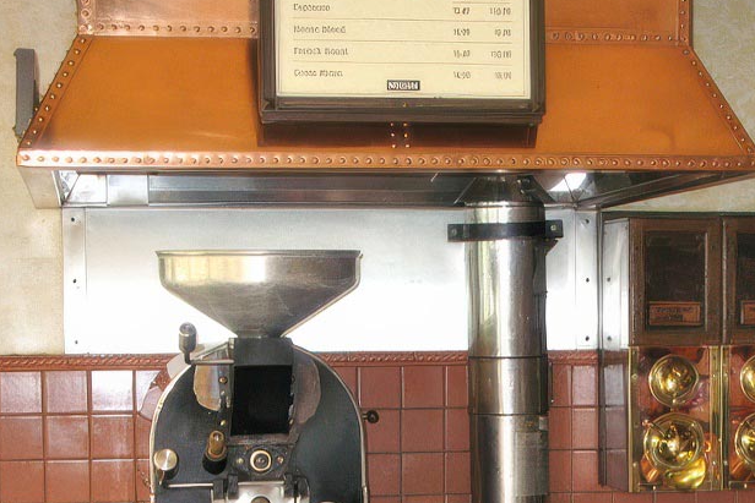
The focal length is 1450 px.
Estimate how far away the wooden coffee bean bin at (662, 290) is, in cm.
378.9
